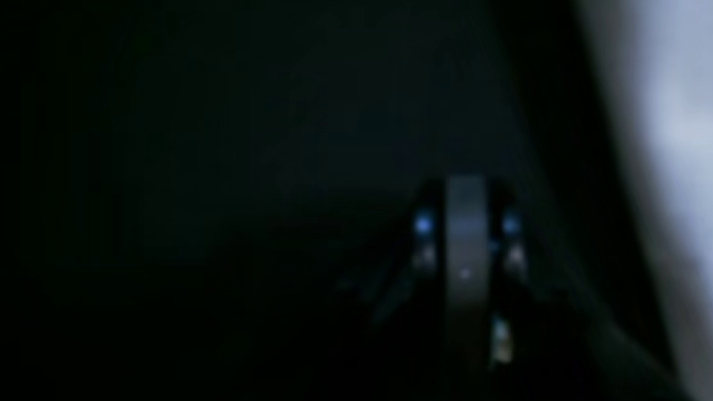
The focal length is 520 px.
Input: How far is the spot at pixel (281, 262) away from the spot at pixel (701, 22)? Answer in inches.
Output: Around 5.6in.
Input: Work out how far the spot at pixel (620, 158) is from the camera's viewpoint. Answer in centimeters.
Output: Around 14.6cm.
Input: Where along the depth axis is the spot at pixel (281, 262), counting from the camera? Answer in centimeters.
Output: Around 15.6cm.
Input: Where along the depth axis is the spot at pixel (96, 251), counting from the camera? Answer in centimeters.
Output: Around 16.2cm.
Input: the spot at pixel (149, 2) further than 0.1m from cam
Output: Yes.
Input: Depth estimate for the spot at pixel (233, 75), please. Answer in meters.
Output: Around 0.161m.
